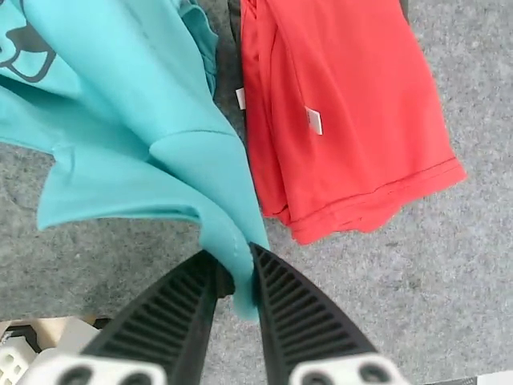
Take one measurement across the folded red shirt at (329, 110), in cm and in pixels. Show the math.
Actual span ≈ 14.7 cm
Edge pixels: (245, 127), (436, 89)
Span in pixels = √((436 − 245)² + (127 − 89)²) = 195 px
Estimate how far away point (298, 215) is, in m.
0.237
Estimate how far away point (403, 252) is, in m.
0.330
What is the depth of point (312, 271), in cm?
30.5
